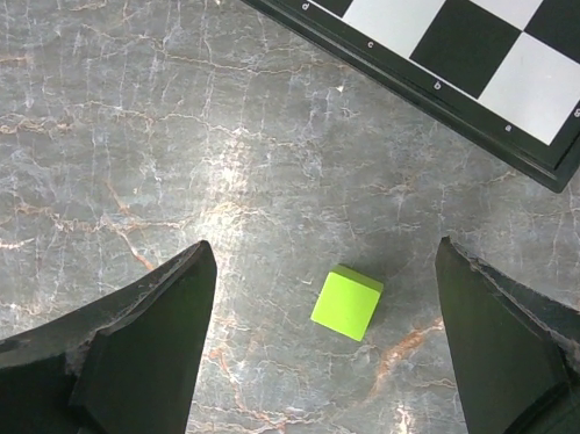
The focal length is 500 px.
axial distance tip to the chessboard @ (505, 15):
5 in.
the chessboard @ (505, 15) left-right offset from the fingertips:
Right by 3 in.
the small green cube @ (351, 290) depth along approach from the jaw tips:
1 in.
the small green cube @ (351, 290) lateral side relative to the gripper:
Right.
